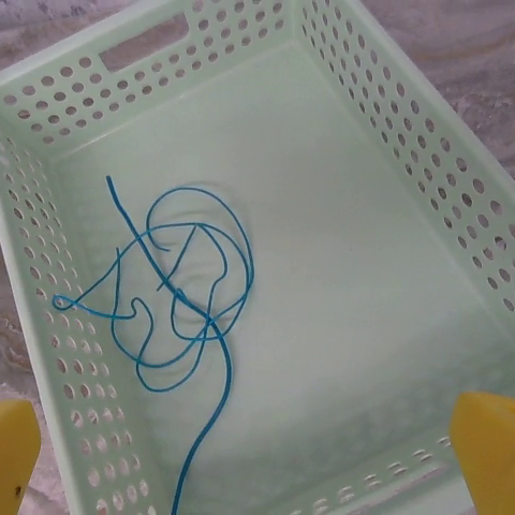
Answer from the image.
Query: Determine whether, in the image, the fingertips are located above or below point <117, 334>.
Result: In the image, the fingertips are below point <117, 334>.
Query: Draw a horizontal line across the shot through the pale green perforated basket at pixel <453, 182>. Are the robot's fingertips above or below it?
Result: In the shot, the robot's fingertips are below the pale green perforated basket at pixel <453, 182>.
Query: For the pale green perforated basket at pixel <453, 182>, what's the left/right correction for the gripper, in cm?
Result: I'd say 12.3 cm to the right.
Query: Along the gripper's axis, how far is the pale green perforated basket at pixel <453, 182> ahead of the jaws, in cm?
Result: 16.7 cm in the pointing direction.
